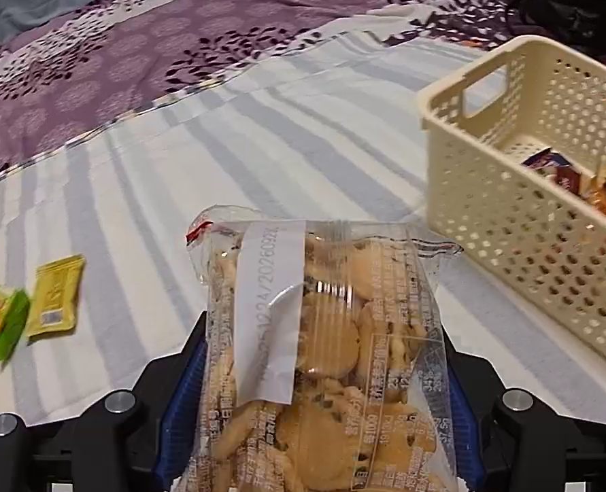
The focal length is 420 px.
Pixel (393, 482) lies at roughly three inches from the camera.
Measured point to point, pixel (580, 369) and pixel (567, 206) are five inches apart.
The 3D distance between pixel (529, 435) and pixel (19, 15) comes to sixty-one inches.
